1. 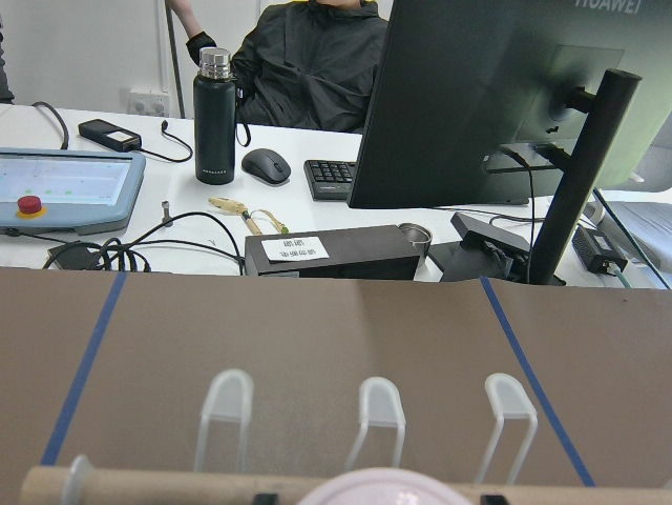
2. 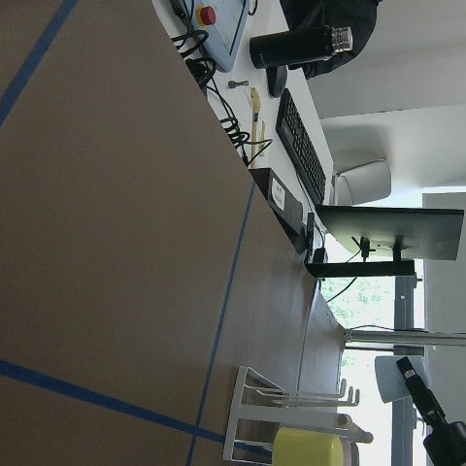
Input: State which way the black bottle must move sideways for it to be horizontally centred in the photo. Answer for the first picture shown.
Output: Right.
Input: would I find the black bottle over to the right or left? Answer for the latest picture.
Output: Right.
